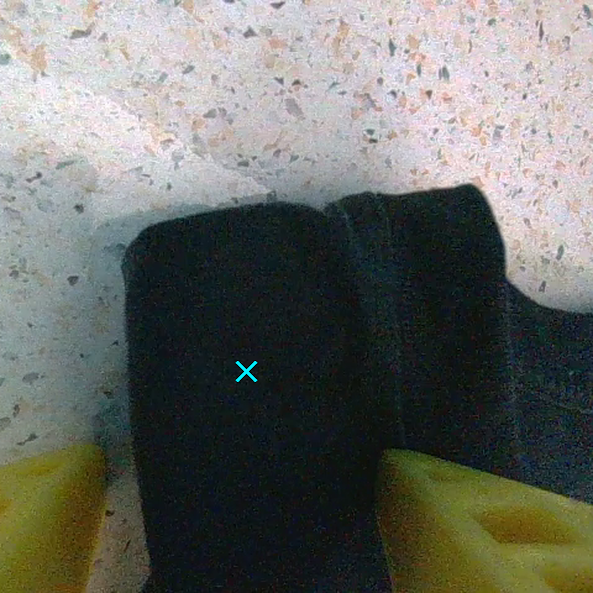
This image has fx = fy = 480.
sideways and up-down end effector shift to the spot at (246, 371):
Right: 0.001 meters, then up: 0.020 meters
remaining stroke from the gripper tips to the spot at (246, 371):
0.005 meters
